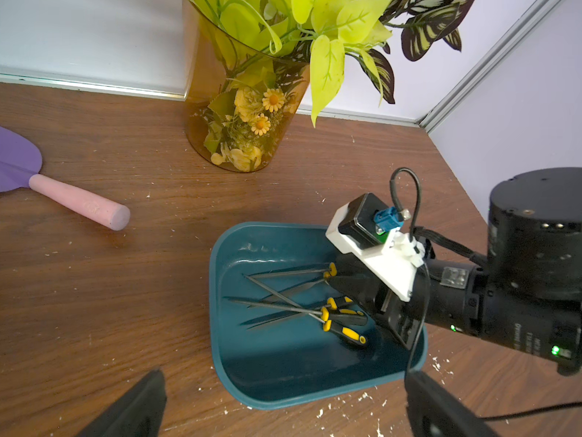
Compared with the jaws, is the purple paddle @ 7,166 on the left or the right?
Left, that's it.
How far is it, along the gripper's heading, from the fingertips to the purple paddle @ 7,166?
7.9 inches or so.
